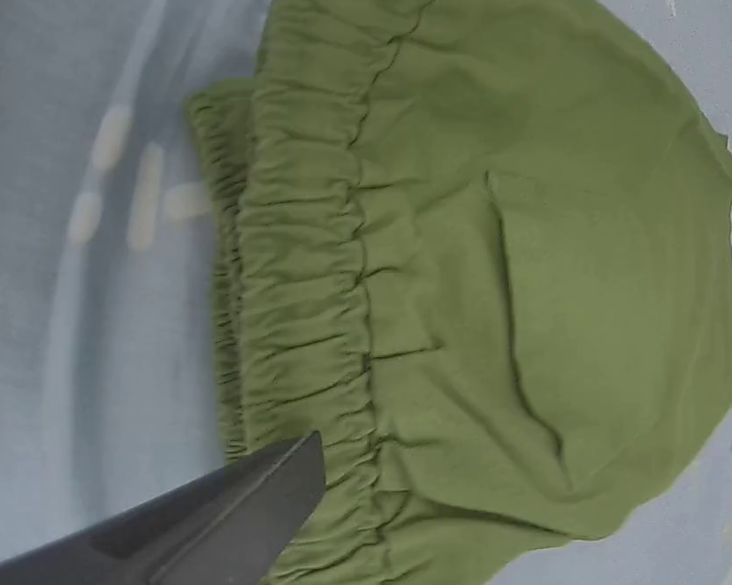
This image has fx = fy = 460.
Estimate how far the spot at pixel (206, 315) lies from the spot at pixel (167, 49) in the physical scene. Reply in plain English. I'd say 72 mm.
Quick check: how far is the spot at pixel (170, 431) from the spot at pixel (231, 107)? Reply in plain English. approx 86 mm
What's the 3D distance the spot at pixel (309, 577) to the spot at pixel (226, 121)? Reply in plain English. About 116 mm, straight-line.
I want to know how far the spot at pixel (167, 49) is from the camera. Reply in plain English. Looks like 116 mm.
